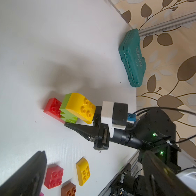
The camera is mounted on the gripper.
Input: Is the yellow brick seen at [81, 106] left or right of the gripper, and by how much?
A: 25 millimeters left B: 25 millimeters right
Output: A
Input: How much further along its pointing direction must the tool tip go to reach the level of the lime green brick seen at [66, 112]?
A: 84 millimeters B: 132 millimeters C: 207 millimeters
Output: B
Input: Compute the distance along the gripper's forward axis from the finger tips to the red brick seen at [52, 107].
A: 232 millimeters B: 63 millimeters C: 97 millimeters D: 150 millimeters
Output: D
